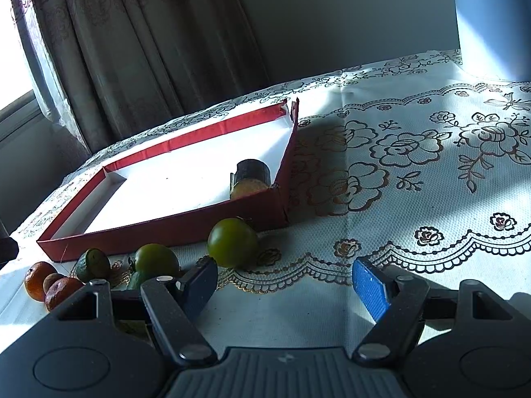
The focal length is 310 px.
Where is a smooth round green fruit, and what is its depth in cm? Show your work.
Position in the image: (232, 242)
Edges: (206, 245), (258, 241)
Size in the image = √((258 − 206)² + (245 − 241)²) = 52 px
Physical size ≈ 3.5 cm
Depth = focal length × physical size / size in the image = 310 × 3.5 / 52 = 20.9 cm
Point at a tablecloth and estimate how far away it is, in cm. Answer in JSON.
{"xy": [430, 171], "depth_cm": 22.4}
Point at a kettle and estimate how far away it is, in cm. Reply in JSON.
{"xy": [499, 1], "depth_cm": 27.5}
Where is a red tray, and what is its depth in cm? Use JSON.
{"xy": [173, 222], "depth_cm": 22.8}
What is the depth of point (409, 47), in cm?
100.1
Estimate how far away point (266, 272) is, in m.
0.193
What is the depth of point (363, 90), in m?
0.431
